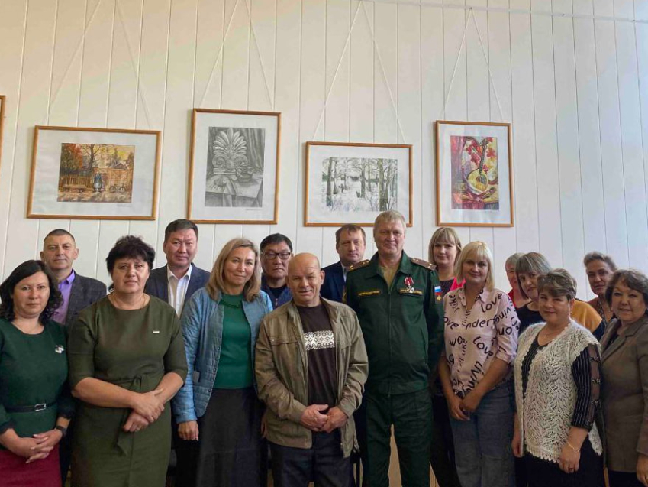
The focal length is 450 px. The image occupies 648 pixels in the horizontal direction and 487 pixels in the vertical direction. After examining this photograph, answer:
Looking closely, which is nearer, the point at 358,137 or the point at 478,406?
the point at 478,406

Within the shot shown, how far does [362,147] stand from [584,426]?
2.38 metres

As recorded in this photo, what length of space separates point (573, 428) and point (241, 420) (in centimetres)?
127

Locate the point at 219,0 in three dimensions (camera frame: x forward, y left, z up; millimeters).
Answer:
(3475, 807, 1875)

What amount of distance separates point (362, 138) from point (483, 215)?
1.11 m

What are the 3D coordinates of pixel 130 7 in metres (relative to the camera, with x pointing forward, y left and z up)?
(3.40, 1.47, 1.79)

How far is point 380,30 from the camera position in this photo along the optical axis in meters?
3.58

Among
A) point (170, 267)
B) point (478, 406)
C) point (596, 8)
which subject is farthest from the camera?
point (596, 8)

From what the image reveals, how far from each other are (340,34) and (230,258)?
2377 mm

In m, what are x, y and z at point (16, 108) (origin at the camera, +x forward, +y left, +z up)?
(3.24, 2.22, 0.97)

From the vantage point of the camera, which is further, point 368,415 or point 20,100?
point 20,100

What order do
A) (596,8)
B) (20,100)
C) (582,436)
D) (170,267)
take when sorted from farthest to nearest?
(596,8) > (20,100) > (170,267) > (582,436)

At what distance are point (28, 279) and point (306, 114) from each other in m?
2.30

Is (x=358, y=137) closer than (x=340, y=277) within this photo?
No

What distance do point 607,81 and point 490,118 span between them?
110 cm

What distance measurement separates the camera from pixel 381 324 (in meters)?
2.01

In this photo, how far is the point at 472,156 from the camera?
354 cm

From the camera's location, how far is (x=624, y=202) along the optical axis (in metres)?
3.67

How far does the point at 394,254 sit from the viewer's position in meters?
2.11

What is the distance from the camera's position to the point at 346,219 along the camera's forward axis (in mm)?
3375

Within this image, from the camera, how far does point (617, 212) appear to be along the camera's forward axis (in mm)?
3652

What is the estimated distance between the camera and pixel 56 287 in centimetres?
178

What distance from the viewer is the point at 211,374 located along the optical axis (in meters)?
1.86
